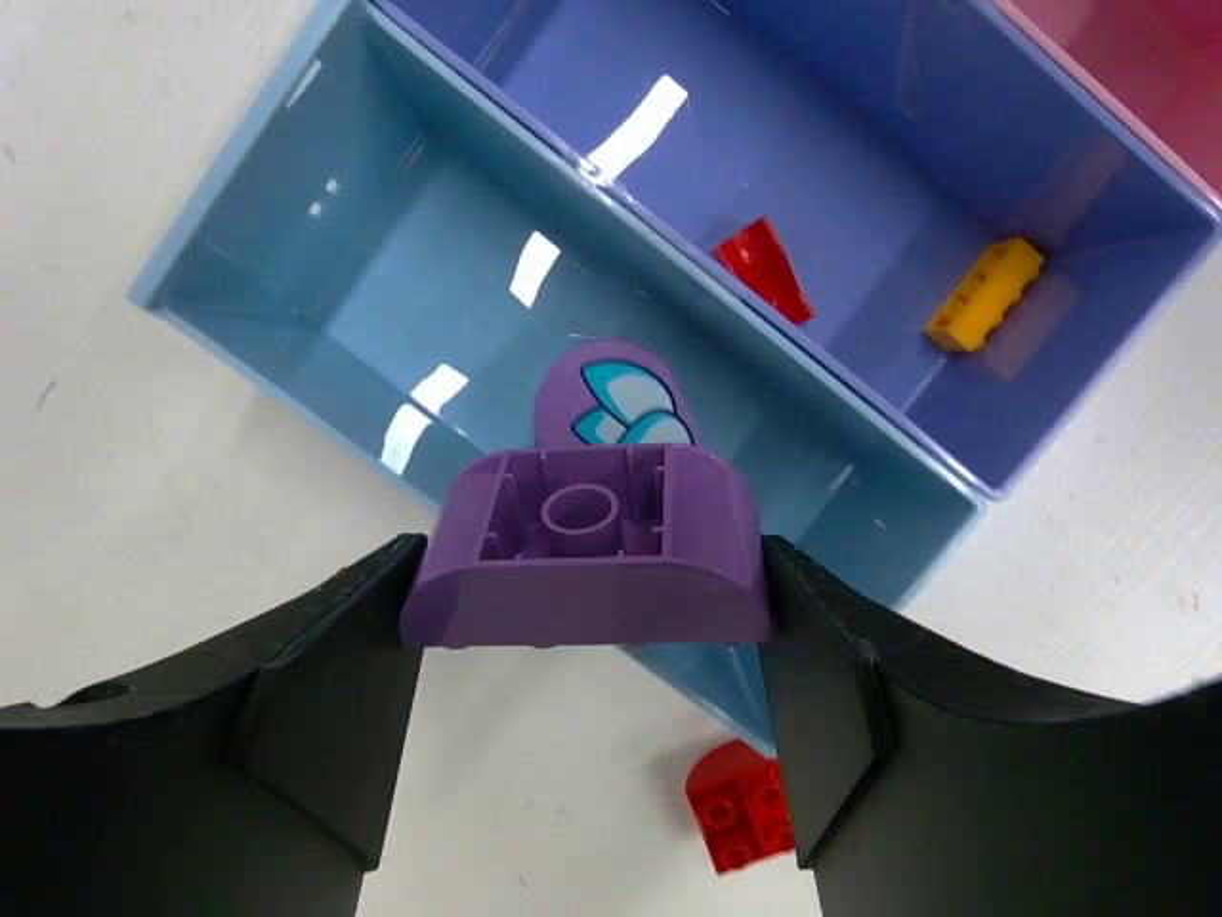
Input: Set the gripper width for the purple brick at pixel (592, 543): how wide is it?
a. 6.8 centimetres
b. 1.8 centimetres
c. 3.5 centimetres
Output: c
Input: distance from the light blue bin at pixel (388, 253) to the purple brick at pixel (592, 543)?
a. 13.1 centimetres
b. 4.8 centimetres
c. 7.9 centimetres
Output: a
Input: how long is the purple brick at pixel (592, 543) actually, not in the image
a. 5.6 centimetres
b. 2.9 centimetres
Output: a
